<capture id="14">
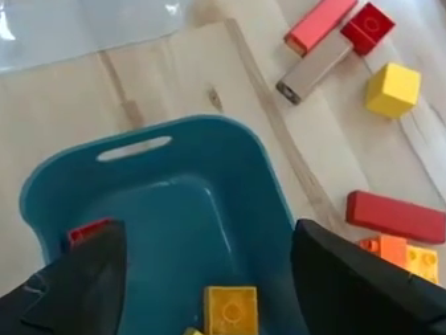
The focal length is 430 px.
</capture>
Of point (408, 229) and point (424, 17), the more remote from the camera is point (424, 17).
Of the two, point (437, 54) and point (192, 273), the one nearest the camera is point (192, 273).
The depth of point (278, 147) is 355 mm.
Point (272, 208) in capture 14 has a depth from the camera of 268 mm.
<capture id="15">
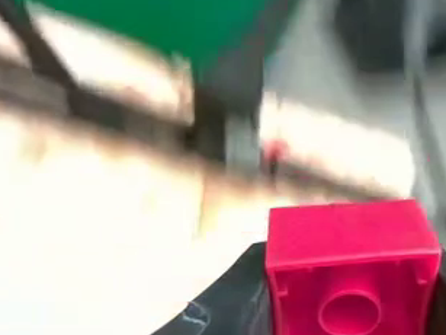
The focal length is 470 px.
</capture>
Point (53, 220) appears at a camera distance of 527 mm.
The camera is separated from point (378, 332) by 93 mm.
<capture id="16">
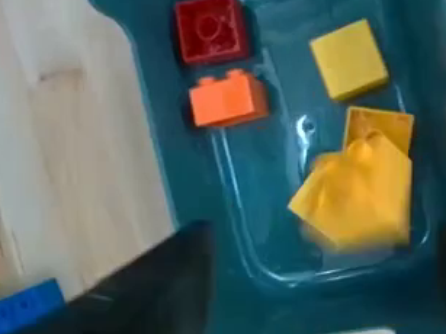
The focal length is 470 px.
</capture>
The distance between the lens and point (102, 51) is 302 mm.
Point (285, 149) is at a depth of 264 mm.
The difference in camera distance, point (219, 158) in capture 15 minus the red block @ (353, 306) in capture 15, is 573 mm.
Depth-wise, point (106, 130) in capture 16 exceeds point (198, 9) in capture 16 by 50 mm.
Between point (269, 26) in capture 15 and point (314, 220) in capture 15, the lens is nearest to point (314, 220) in capture 15.
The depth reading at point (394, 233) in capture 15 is 89 mm.
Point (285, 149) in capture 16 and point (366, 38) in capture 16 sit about 77 mm from each other.
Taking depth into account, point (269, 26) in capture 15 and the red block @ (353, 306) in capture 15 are 497 mm apart.
